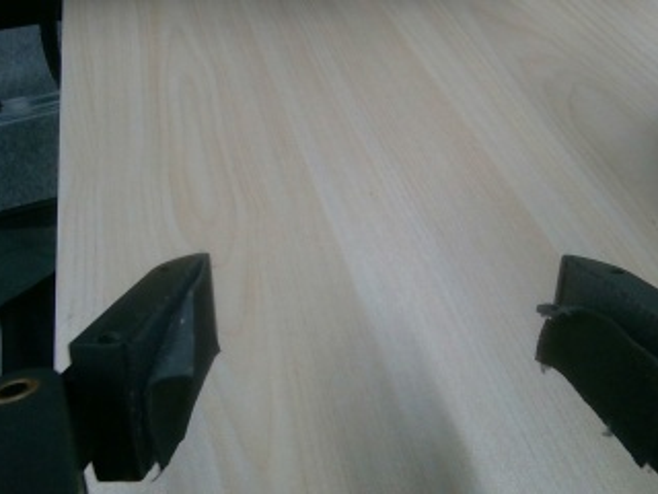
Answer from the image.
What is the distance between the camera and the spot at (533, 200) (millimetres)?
189
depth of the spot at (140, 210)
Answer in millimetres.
194
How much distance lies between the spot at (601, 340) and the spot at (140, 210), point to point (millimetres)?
177
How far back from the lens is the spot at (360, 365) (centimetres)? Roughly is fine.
15
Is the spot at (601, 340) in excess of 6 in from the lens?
no
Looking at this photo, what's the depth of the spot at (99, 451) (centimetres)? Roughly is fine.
7
